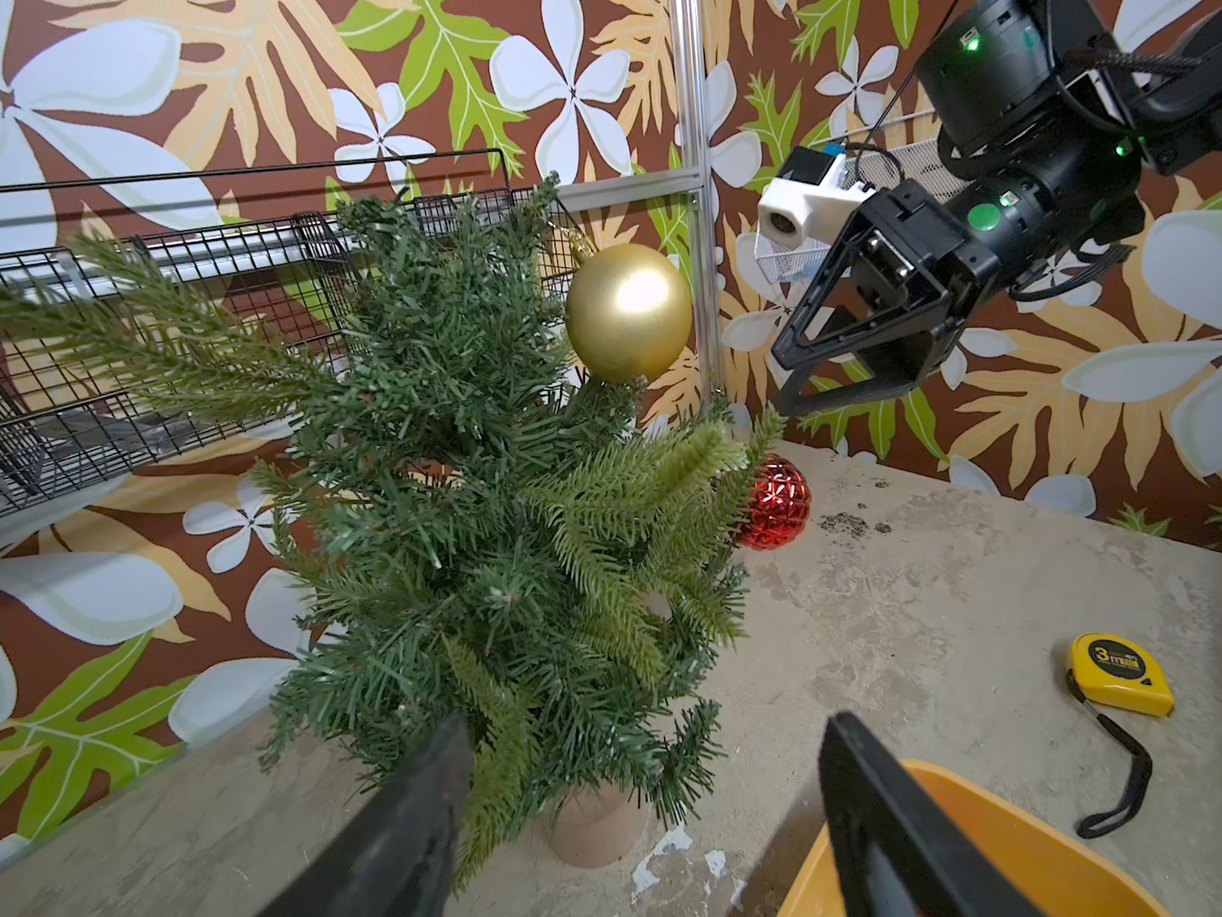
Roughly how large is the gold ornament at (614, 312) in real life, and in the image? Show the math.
Real size ≈ 5.3 cm
Opposite edges: (567, 312), (691, 312)
Size in pixels = 691 − 567 = 124 px
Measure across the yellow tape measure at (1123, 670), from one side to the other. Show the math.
Real size ≈ 5.5 cm
Opposite edges: (1115, 707), (1130, 641)
Size in pixels = √((1130 − 1115)² + (707 − 641)²) = 68 px
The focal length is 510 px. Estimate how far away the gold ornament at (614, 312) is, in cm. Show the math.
Distance = focal length × real size ÷ size in pixels = 510 × 5.3 ÷ 124 = 21.8 cm
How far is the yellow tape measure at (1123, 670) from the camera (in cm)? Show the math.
Distance = focal length × real size ÷ size in pixels = 510 × 5.5 ÷ 68 = 41.2 cm
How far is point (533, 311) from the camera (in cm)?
21.7
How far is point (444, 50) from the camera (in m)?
0.535
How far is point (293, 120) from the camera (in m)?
0.459
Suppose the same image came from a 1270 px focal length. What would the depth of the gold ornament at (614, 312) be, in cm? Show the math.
Distance = focal length × real size ÷ size in pixels = 1270 × 5.3 ÷ 124 = 54.3 cm
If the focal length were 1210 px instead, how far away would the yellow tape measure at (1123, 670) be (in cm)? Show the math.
Distance = focal length × real size ÷ size in pixels = 1210 × 5.5 ÷ 68 = 97.9 cm
